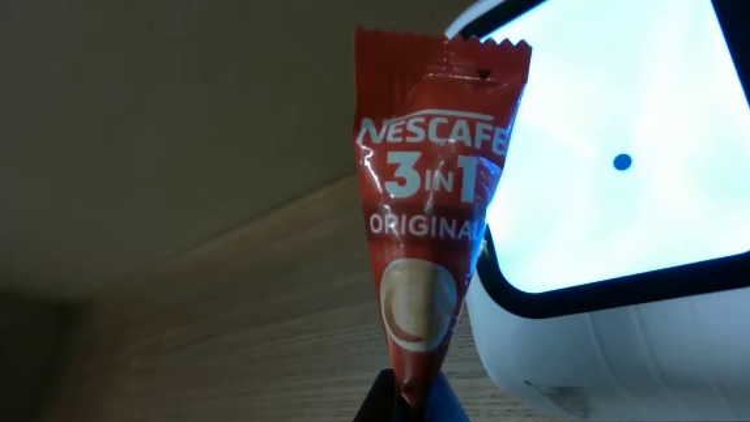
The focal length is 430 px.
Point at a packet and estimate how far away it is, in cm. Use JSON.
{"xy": [438, 84], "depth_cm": 7.6}
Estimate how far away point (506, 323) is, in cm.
11.6
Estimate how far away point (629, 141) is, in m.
0.104
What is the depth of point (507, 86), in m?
0.077
